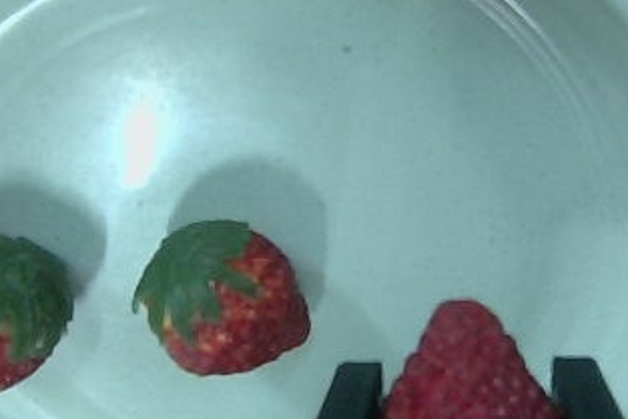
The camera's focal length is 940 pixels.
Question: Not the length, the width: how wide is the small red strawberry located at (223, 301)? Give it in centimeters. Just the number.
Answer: 2.9

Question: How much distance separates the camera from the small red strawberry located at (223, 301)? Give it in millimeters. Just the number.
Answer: 181

